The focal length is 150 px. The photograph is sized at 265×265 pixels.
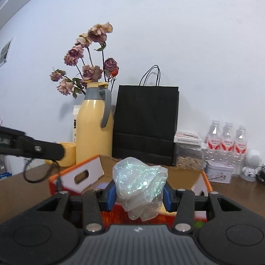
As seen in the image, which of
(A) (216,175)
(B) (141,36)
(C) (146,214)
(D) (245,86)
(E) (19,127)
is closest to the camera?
(C) (146,214)

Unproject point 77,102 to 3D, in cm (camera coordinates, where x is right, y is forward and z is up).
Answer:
(-31.3, 82.0, 17.9)

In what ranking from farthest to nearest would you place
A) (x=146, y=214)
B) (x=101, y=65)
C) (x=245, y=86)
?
(x=101, y=65)
(x=245, y=86)
(x=146, y=214)

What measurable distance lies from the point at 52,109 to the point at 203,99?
2.925ft

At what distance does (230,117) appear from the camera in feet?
1.818

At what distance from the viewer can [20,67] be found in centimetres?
106.1

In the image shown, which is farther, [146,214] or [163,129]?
[163,129]

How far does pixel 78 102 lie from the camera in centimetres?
81.9

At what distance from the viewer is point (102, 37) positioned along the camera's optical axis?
0.429m

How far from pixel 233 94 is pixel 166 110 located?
1.069ft

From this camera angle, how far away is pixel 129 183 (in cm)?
11.8

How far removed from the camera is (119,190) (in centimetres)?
11.4

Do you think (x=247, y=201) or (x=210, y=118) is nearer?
(x=247, y=201)

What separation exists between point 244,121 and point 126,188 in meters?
0.655

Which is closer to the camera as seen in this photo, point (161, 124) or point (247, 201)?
point (247, 201)

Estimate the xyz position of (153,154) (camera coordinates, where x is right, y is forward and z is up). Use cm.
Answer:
(7.9, 57.2, -8.4)

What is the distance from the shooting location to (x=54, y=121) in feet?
2.961

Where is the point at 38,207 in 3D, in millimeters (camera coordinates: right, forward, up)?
(-52, 63, -39)

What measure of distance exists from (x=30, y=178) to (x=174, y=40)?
31.81 inches

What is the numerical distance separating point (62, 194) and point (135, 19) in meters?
0.874

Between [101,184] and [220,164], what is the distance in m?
0.423

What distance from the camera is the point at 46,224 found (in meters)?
0.049

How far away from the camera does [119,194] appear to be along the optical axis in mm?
112
